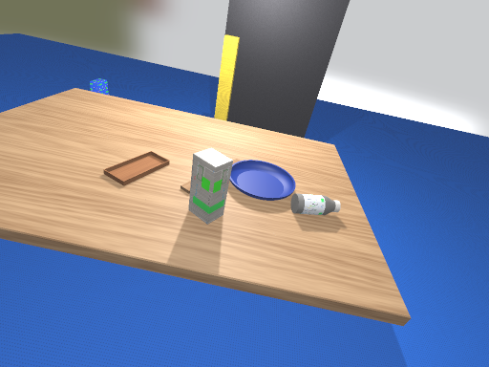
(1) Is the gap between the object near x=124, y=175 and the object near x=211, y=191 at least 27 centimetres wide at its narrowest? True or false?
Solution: false
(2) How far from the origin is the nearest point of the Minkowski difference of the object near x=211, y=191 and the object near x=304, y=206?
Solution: 17 centimetres
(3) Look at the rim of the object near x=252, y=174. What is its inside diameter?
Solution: 18 centimetres
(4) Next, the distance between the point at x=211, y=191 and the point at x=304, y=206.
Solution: 23 centimetres
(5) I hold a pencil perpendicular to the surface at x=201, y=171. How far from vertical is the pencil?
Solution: 90 deg
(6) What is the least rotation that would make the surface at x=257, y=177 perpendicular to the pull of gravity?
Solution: 0 deg
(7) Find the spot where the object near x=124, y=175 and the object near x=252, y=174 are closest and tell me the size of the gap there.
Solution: 16 centimetres
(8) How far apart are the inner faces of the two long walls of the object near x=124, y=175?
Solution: 7 centimetres
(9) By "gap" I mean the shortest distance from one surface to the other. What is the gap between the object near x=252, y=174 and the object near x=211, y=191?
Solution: 8 centimetres
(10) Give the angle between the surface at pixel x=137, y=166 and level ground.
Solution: 0 deg
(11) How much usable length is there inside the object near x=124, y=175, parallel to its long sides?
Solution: 14 centimetres
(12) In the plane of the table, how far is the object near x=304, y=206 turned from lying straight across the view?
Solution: 7 deg
